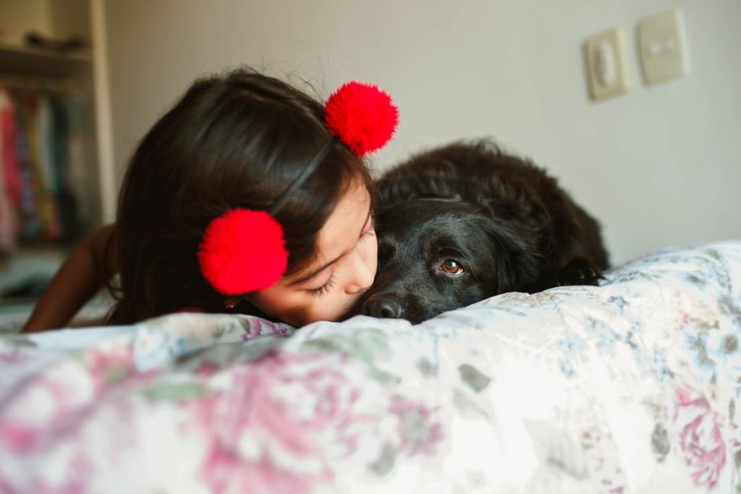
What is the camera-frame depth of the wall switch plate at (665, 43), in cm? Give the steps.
Opposite edges: (655, 14), (668, 80)
Real size parallel to the image plane ~ 16.7 cm
Apparent size = sqrt((668 - 655)**2 + (80 - 14)**2) = 67 px
Focal length ~ 590 px
Depth = focal length * real size / apparent size = 590 * 16.7 / 67 = 147.1 cm
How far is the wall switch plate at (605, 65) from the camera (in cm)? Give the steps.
Opposite edges: (601, 31), (608, 99)
Real size parallel to the image plane ~ 17.9 cm
Apparent size = sqrt((608 - 601)**2 + (99 - 31)**2) = 68 px
Depth = focal length * real size / apparent size = 590 * 17.9 / 68 = 155.3 cm
